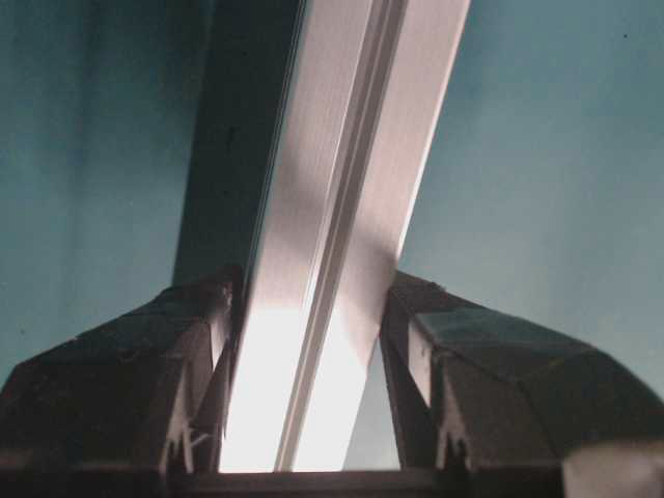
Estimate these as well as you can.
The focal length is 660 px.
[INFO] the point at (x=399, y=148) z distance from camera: 12.6cm
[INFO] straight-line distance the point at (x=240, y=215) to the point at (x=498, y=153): 7.4cm
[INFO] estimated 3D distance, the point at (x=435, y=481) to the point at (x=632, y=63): 14.7cm
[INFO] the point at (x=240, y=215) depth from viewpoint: 18.5cm
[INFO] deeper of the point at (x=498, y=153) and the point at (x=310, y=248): the point at (x=498, y=153)
